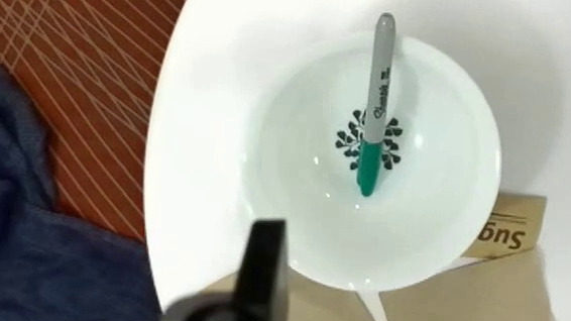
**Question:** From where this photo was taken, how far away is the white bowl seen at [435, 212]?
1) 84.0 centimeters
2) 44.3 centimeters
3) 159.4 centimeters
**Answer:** 2

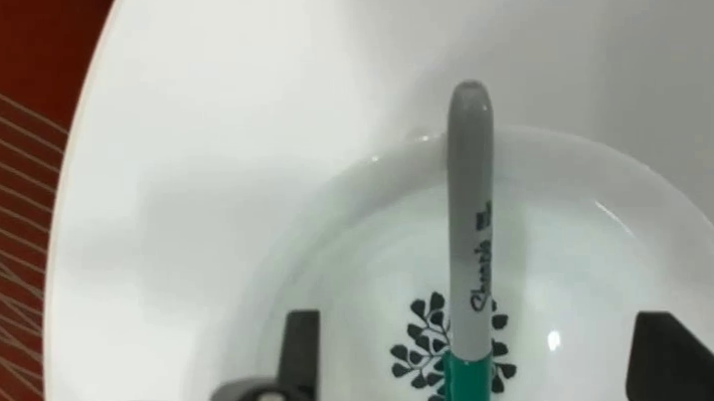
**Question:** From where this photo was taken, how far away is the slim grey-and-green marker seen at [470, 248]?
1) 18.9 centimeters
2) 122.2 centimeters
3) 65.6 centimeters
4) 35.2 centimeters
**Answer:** 1

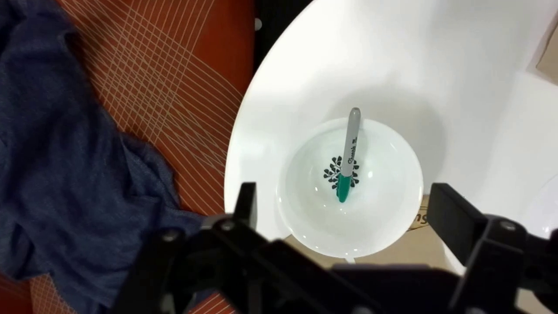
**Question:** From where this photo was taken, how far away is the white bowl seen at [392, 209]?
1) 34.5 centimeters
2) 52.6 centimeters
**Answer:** 1

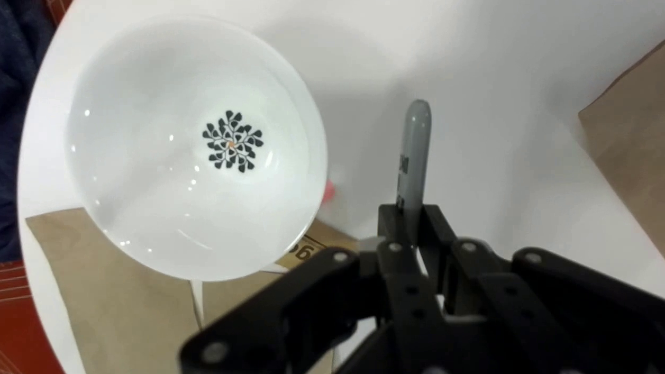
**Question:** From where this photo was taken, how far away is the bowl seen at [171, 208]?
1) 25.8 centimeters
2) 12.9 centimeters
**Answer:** 1

